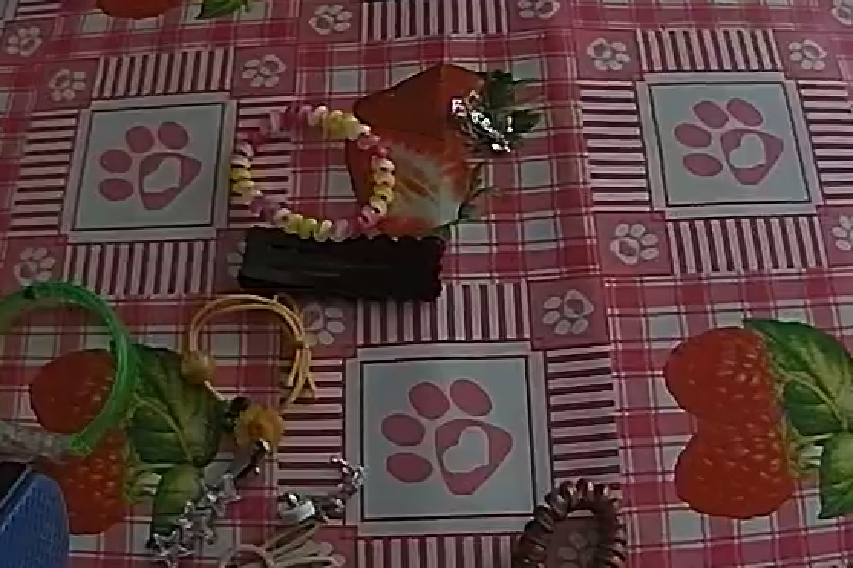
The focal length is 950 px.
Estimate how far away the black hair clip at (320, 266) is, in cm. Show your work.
Actual span ~ 8.0 cm
Edge pixels: (241, 262), (440, 273)
Span in pixels = sqrt((440 - 241)**2 + (273 - 262)**2) = 199 px
Distance = focal length * actual span / span in pixels = 950 * 8.0 / 199 = 38.2 cm
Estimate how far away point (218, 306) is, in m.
0.37
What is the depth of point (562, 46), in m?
0.42
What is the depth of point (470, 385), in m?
0.35
